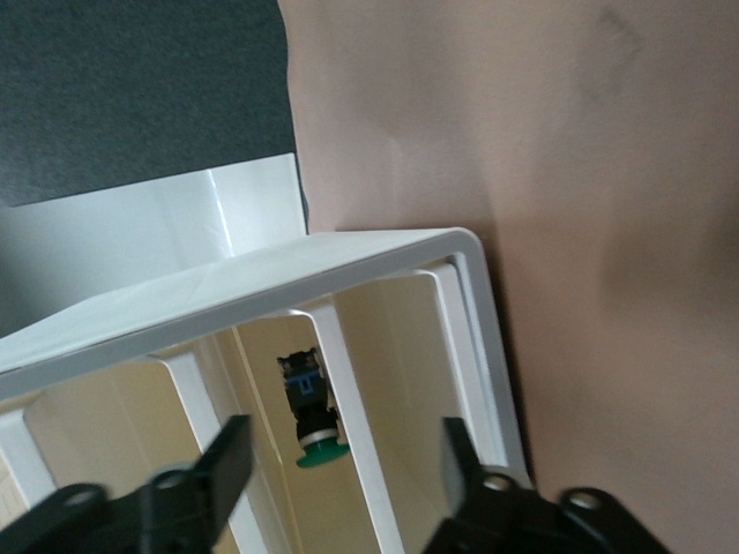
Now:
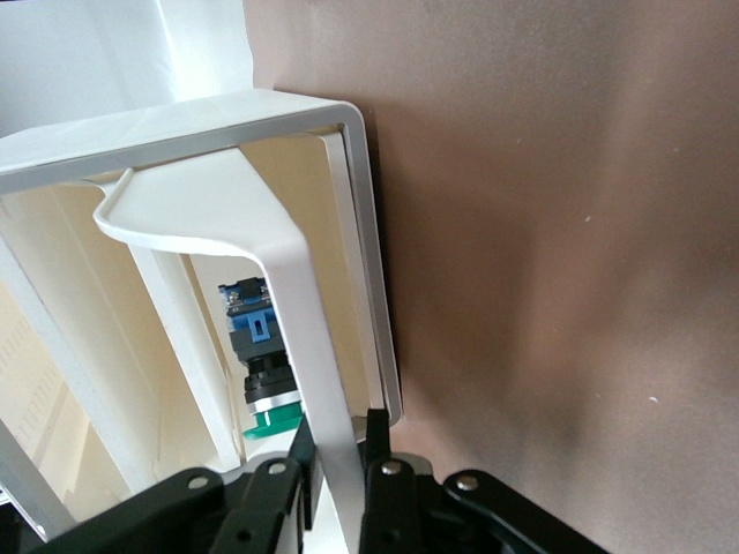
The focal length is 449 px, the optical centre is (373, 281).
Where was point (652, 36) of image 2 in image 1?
out of view
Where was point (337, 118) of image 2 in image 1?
[448, 248]
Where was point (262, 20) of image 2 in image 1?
[322, 168]
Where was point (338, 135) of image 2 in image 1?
[450, 267]
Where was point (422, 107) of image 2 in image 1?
[586, 218]
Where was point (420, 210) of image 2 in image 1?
[590, 351]
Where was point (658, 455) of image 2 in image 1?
out of view
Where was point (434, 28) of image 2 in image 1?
[608, 115]
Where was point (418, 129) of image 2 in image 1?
[579, 246]
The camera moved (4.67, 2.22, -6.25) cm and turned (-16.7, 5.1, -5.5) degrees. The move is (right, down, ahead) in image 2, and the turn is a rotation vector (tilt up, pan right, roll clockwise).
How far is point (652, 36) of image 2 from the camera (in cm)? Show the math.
Match in image 1: out of view, so can't triangulate
Depth by eye: about 11.0 cm
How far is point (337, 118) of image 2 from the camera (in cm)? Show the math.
Match in image 1: (448, 248)
Lens distortion: small
Corrected for the turn = (448, 248) rotated by (16.7, -5.1, 5.5) degrees = (420, 117)
Parallax in x = 420 - 337 = 83 px
Pixels from centre = 420 - 373 = 47 px
Depth = (focal length * move right - pixels from centre * move ahead) / parallax = (449 * 4.67 - 47 * (-6.25)) / 83 = (2096.83 - (-293.75)) / 83 = 2390.58 / 83 = 28.8 cm
